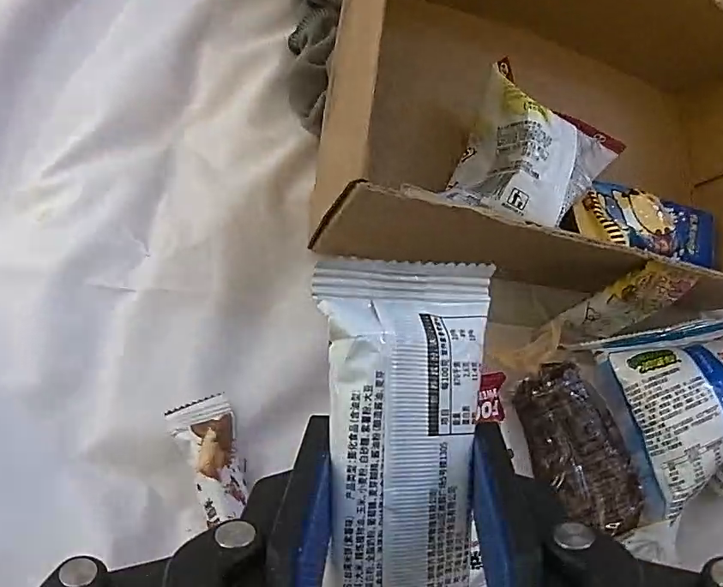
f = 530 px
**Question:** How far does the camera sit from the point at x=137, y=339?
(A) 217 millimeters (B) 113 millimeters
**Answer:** A

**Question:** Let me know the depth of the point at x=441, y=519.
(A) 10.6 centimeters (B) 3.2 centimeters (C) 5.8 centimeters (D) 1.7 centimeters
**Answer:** A

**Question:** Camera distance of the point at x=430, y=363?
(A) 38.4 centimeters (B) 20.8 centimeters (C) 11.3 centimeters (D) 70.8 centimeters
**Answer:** C

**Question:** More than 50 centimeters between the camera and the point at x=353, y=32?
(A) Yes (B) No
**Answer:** B

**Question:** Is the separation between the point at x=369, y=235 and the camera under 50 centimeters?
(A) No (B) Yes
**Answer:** B

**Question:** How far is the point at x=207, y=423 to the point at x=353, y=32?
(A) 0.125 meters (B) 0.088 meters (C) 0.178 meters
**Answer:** C

